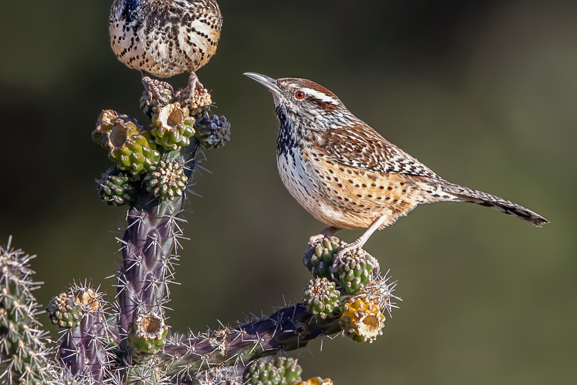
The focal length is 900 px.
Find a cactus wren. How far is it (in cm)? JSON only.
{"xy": [353, 164], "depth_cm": 49.7}
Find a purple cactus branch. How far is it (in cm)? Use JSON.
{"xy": [150, 249], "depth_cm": 45.9}
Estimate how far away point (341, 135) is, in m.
0.512
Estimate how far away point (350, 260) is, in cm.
42.4
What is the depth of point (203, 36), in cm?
53.8
